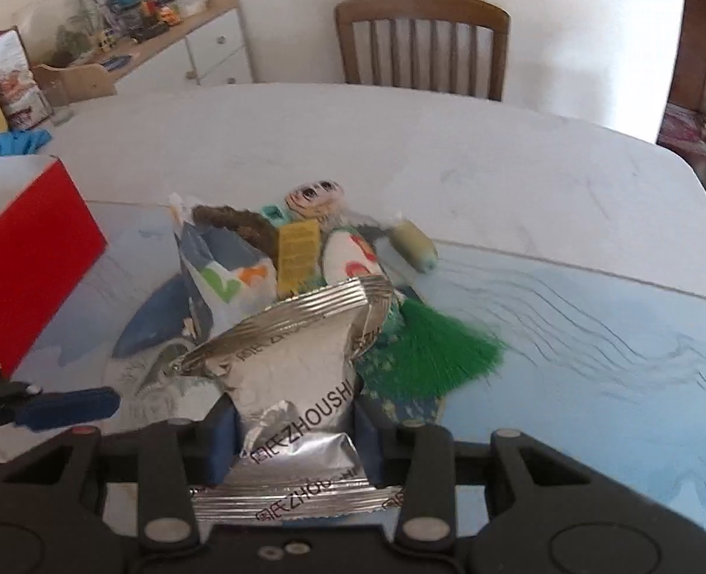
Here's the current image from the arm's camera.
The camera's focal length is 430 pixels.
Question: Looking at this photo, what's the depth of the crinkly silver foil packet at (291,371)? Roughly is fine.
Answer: 14 cm

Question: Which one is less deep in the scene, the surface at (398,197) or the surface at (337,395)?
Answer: The surface at (337,395)

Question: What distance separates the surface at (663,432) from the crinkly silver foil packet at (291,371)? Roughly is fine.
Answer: 26 cm

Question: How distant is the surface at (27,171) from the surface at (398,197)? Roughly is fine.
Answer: 37 cm

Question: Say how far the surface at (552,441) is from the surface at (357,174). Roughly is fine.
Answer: 30 cm

